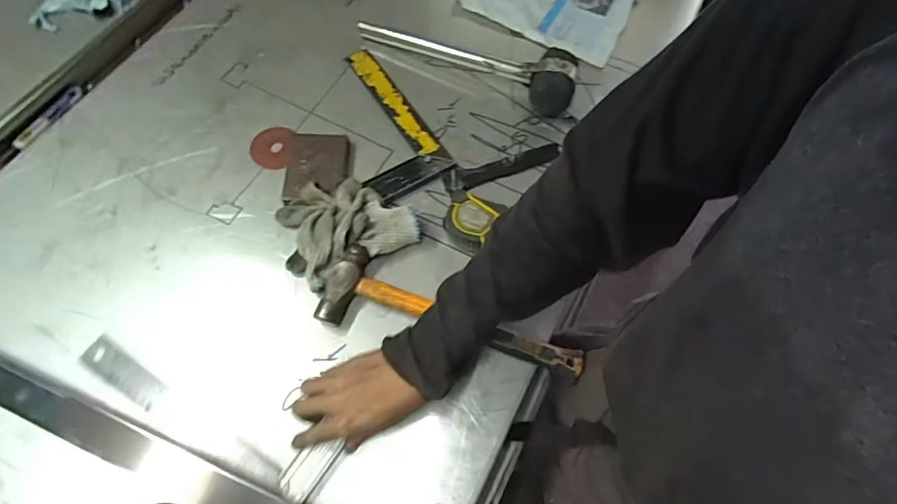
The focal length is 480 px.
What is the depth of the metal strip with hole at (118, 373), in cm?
53.1
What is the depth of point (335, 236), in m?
0.560
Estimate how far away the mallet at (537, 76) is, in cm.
69.5
